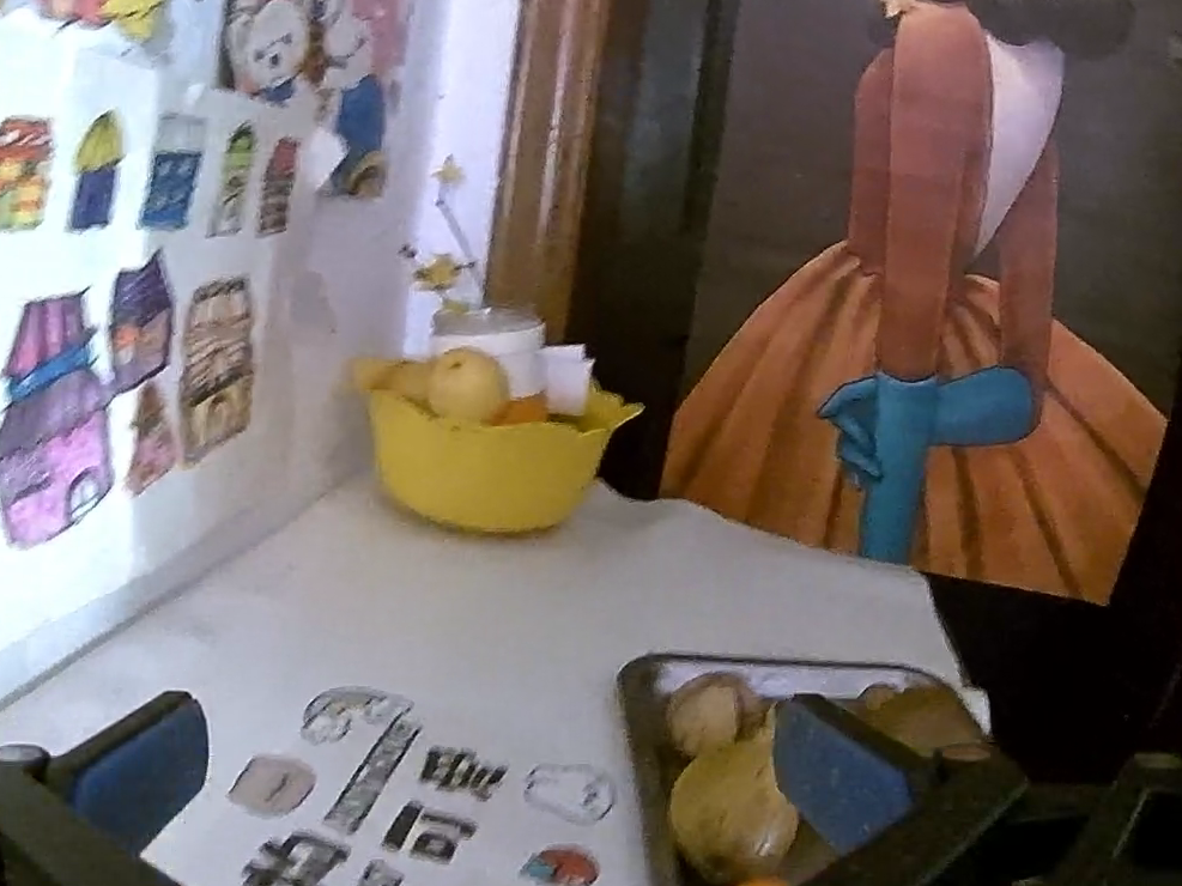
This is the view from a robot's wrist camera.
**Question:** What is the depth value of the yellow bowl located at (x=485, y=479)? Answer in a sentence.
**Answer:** The estimated depth of the yellow bowl located at (x=485, y=479) from the camera is 614 mm.

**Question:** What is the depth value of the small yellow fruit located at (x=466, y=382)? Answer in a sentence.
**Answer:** The estimated depth of the small yellow fruit located at (x=466, y=382) from the camera is 574 mm.

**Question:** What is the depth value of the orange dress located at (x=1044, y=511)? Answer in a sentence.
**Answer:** The estimated depth of the orange dress located at (x=1044, y=511) from the camera is 889 mm.

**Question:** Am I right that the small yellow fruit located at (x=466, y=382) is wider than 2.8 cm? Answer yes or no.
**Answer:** Yes.

